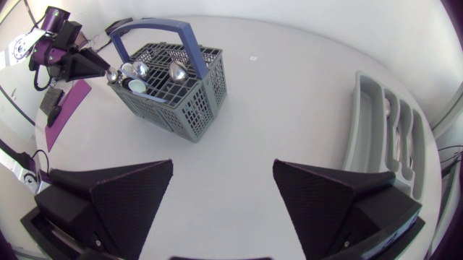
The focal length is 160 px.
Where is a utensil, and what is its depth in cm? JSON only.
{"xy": [177, 68], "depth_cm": 23.4}
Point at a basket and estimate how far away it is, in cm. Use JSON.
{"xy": [179, 105], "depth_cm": 22.9}
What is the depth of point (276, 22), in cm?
55.6
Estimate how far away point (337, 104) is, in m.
0.32
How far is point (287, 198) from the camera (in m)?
0.08
